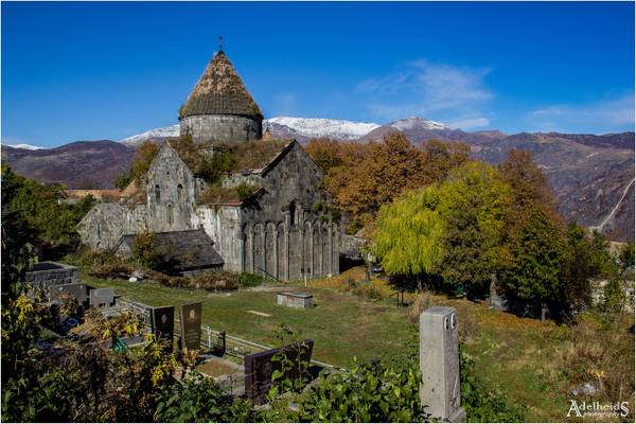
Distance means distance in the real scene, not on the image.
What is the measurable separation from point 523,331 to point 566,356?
4.24 meters

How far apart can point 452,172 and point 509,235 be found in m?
9.30

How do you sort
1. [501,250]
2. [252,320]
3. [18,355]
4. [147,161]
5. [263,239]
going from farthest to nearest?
[147,161] > [263,239] > [501,250] > [252,320] > [18,355]

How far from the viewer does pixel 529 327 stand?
58.6ft

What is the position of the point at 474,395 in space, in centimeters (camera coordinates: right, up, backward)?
(263, -310, -821)

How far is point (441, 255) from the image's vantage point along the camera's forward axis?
23.9 meters

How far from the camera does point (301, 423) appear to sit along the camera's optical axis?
568 centimetres

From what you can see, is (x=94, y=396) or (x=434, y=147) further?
(x=434, y=147)

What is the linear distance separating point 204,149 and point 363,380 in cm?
2403

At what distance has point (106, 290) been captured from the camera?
54.5ft

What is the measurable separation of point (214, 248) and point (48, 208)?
54.3 ft

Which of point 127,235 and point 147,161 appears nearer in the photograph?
point 127,235

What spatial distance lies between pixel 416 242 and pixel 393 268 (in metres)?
1.86

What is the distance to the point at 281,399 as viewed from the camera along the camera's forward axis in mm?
7695

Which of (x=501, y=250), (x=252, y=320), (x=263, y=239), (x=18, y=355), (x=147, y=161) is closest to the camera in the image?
(x=18, y=355)

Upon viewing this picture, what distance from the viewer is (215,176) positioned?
2762 cm

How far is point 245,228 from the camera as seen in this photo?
25.6m

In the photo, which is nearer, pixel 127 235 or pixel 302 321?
pixel 302 321

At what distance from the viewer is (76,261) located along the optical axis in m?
25.5

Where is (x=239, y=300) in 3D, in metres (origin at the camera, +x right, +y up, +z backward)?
(-3.27, -3.66, -20.17)

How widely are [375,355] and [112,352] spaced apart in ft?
24.5

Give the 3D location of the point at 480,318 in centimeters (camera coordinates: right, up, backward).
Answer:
(614, -402, -1842)

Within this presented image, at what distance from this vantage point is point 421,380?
22.8ft
